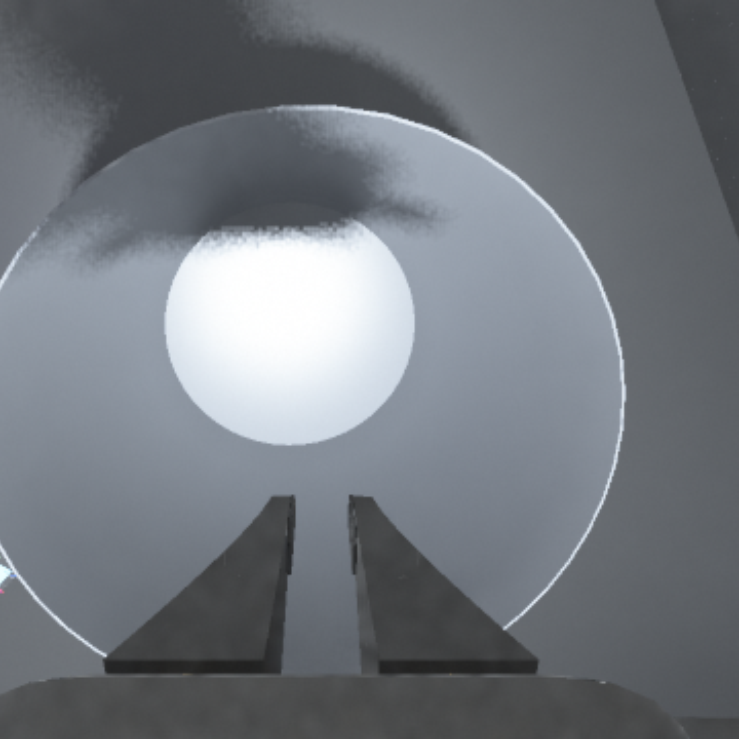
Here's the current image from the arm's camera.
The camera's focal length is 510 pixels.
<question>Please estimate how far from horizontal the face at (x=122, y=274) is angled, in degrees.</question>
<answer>79</answer>
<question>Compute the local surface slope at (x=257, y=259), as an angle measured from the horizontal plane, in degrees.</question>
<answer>0</answer>
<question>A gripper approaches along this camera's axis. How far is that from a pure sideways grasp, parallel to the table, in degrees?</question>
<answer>69</answer>
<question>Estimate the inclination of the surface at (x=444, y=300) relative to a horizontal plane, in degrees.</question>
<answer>75</answer>
